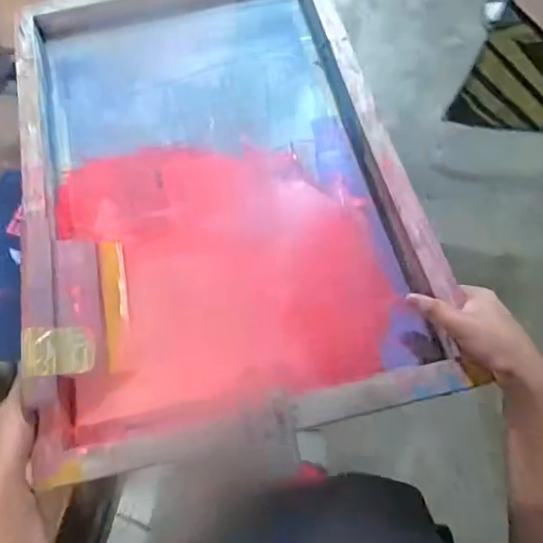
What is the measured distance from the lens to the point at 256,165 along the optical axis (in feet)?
2.101

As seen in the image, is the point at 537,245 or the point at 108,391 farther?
the point at 537,245

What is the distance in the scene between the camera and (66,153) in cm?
65.1

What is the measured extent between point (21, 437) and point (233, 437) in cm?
19.9

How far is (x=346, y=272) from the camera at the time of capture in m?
0.585

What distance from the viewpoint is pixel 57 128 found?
665 mm

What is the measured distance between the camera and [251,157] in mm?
647

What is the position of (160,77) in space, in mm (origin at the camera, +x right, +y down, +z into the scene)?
(-165, -290, 719)

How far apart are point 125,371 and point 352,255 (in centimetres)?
28.5

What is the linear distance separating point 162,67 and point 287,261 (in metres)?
0.376

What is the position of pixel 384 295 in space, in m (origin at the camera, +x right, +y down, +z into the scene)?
(0.125, 0.024, 0.579)

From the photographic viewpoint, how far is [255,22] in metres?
0.755

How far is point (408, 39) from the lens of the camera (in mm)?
2330

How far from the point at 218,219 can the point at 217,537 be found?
0.340 metres

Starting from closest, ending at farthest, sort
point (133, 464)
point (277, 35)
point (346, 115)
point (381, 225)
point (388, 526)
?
1. point (388, 526)
2. point (133, 464)
3. point (381, 225)
4. point (346, 115)
5. point (277, 35)

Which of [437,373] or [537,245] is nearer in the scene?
[437,373]

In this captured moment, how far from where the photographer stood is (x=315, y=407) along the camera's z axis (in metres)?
0.505

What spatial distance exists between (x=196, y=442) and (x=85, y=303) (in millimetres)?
186

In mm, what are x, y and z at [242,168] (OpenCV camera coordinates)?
(-39, -134, 638)

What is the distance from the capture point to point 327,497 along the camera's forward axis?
451mm

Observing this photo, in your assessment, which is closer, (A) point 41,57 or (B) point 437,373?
(B) point 437,373

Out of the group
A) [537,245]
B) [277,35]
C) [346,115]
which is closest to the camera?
[346,115]

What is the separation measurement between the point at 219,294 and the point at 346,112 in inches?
11.77
